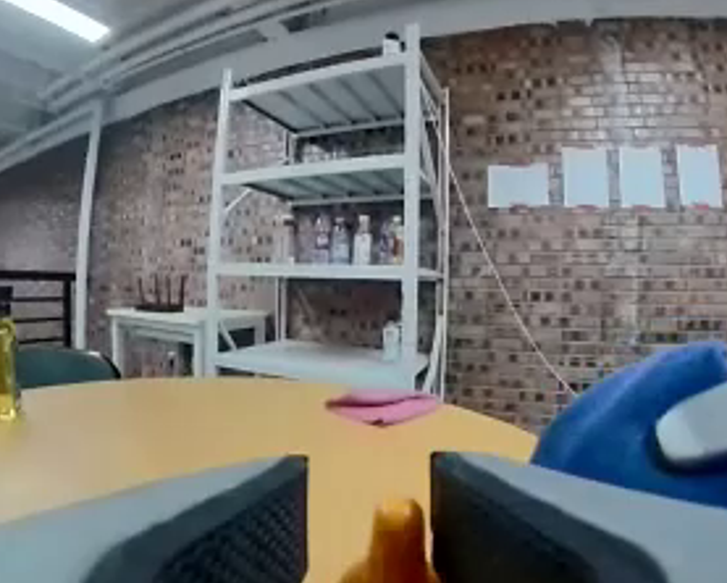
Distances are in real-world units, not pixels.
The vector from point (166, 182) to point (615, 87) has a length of 3.0 metres.
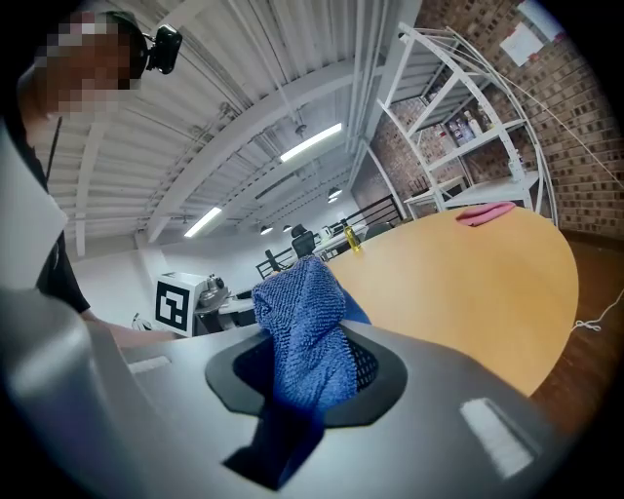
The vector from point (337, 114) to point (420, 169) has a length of 2.0 metres.
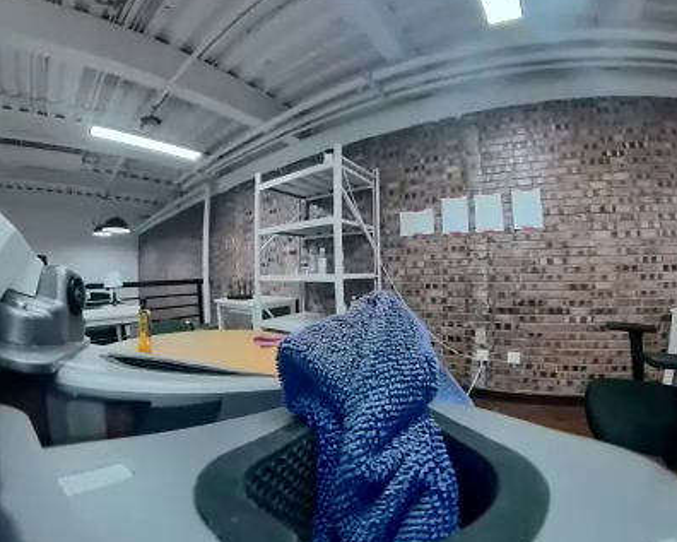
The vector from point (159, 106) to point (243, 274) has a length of 2.3 metres.
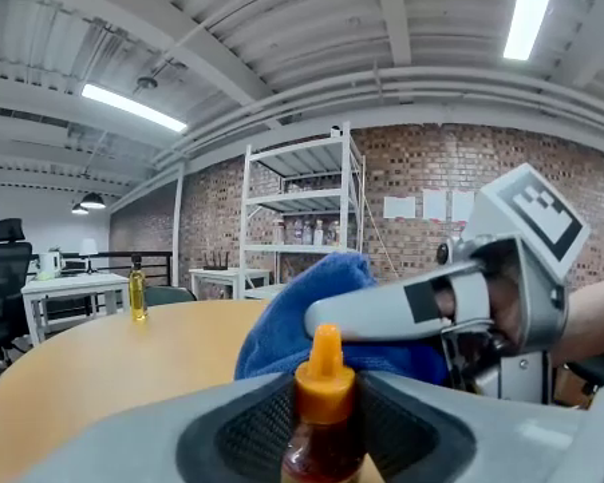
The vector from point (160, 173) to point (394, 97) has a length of 4.3 metres.
